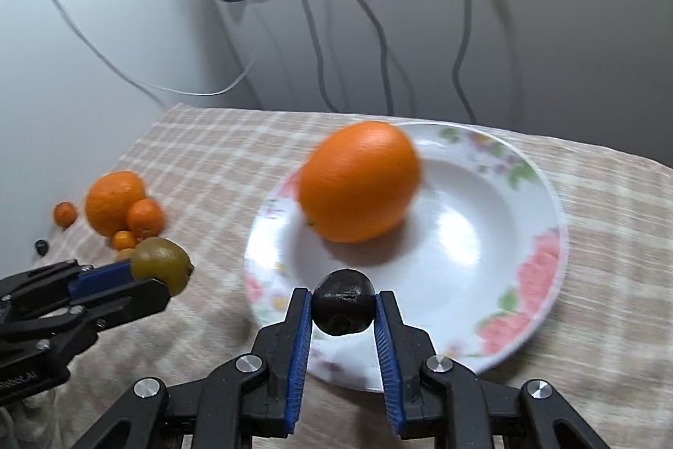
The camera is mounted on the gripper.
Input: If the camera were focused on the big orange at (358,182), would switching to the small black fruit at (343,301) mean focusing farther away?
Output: no
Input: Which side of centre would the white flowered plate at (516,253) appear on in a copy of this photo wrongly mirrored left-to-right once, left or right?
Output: left
